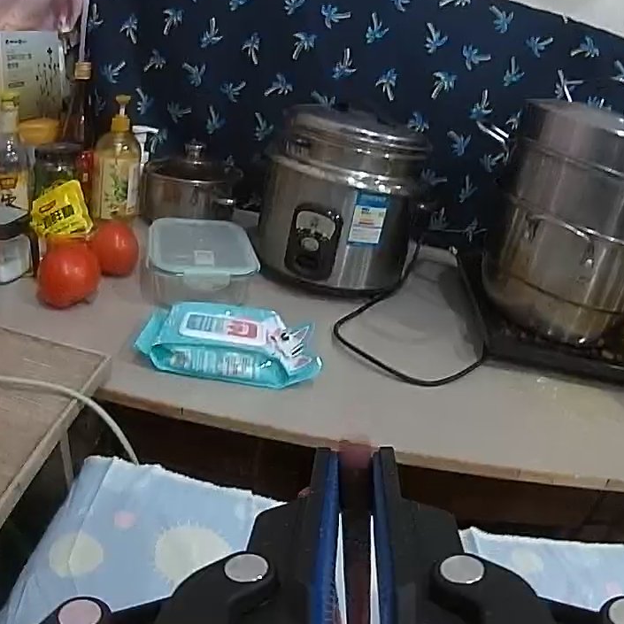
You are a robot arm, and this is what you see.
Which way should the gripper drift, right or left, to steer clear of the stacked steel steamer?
left
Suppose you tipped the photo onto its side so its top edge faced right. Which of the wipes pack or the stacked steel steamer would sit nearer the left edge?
the wipes pack
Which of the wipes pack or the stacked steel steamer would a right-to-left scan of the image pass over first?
the stacked steel steamer
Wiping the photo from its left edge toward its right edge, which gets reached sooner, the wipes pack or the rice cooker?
the wipes pack
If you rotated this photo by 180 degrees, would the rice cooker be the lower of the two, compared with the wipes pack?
yes
